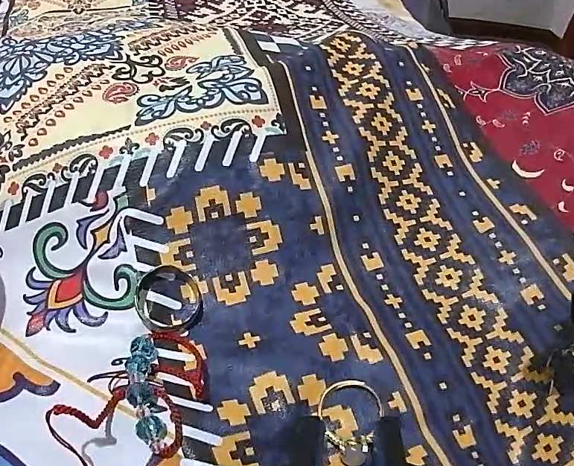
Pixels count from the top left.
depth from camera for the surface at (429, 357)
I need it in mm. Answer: 134 millimetres
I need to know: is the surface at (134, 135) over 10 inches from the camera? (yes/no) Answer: no
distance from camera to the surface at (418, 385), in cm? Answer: 12.5 centimetres
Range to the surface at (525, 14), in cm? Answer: 166.9 centimetres
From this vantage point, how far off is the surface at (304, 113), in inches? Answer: 7.0 inches
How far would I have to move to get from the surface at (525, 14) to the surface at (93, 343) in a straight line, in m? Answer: 2.141 metres
